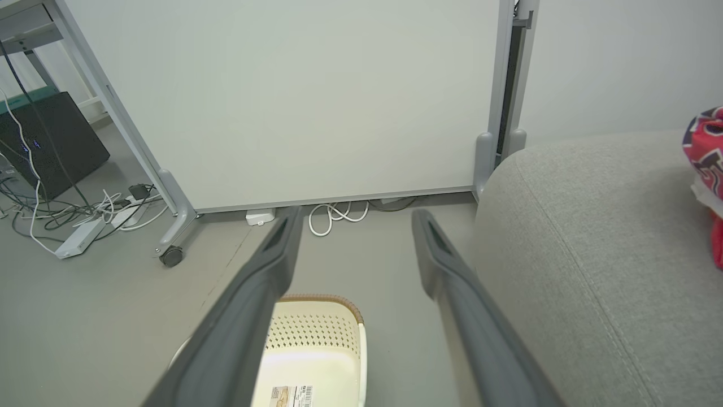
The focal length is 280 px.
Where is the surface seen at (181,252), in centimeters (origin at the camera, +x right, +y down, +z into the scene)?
(-56.3, 16.2, 85.6)

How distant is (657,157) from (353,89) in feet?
1.828

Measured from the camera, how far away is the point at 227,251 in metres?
0.859

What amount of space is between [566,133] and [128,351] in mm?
1205

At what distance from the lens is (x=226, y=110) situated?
28.20 inches

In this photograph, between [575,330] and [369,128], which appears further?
[369,128]

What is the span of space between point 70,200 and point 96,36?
3.961 ft

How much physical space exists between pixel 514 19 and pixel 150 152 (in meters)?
1.022

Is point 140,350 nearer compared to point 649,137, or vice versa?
point 649,137

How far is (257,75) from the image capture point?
2.151 feet

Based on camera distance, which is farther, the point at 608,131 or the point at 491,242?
the point at 608,131

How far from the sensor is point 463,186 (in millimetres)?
809

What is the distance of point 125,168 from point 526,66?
2.088 m

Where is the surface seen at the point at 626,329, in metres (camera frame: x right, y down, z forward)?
(0.202, 0.097, 0.196)

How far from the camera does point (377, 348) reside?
1.810ft

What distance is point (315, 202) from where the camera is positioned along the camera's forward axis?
882 millimetres

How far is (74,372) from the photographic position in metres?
0.599

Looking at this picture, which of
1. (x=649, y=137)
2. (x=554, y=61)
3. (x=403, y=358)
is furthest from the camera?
(x=554, y=61)

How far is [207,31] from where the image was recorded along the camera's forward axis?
0.605 metres

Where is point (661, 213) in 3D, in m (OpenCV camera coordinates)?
(0.292, 0.012, 0.250)

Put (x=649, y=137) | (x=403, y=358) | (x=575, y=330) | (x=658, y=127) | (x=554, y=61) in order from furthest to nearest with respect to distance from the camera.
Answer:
1. (x=658, y=127)
2. (x=554, y=61)
3. (x=403, y=358)
4. (x=649, y=137)
5. (x=575, y=330)

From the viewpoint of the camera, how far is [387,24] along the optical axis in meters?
0.573

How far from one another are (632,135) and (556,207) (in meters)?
0.226
